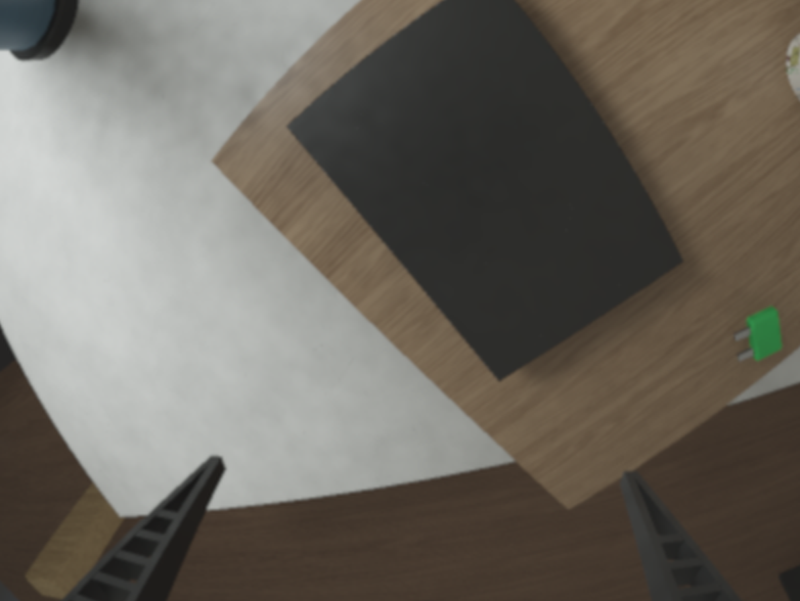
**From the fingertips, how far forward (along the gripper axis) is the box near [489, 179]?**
0.211 metres

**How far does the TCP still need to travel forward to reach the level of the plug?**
0.237 metres

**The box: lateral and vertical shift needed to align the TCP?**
right: 0.024 metres, up: 0.031 metres

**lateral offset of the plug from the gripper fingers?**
right: 0.263 metres

